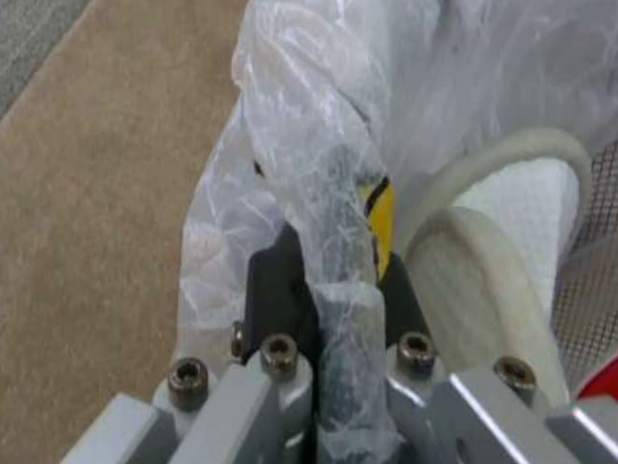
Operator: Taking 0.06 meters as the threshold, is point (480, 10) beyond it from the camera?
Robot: yes
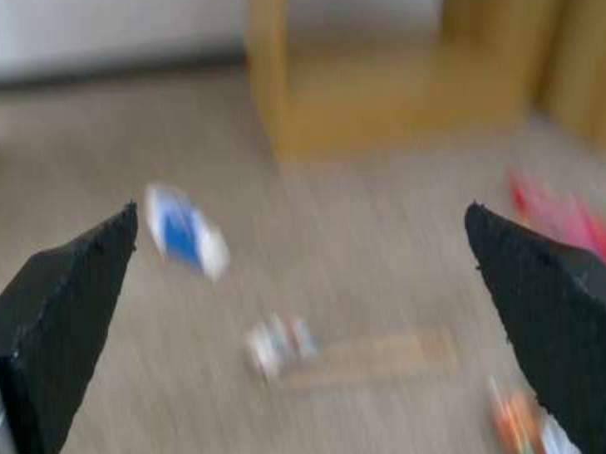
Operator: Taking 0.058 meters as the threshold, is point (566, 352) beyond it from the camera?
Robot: yes
